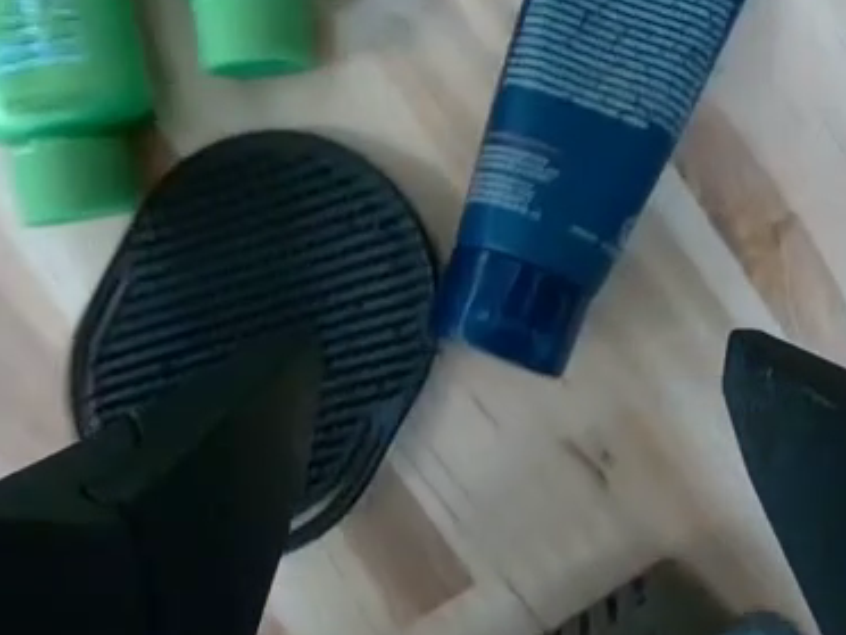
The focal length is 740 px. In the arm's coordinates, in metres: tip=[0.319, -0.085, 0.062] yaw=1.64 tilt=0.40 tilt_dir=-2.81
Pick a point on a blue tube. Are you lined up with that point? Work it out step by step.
Blue tube: at (601, 126)
Going straight down, the gripper lands at: (529, 353)
Error right in the picture ≈ 0.014 m
Error up in the picture ≈ 0.044 m
Picture right, in the arm's axes = (cos(yaw), sin(yaw)) = (cos(1.64), sin(1.64)) = (-0.069, 0.998)
Picture up, in the arm's axes = (-sin(yaw), cos(yaw)) = (-0.998, -0.069)
Move = error right × picture right + error up × picture up = 0.014 × (-0.069, 0.998) + 0.044 × (-0.998, -0.069) = (-0.045, 0.011) m
Target = tip + move = (0.319, -0.085) + (-0.045, 0.011) = (0.274, -0.074) m
Distance to move = √((-0.045)² + 0.011²) = 0.046 m
Lined up (within 0.02 m)? 0.046 ≥ 0.02, so no
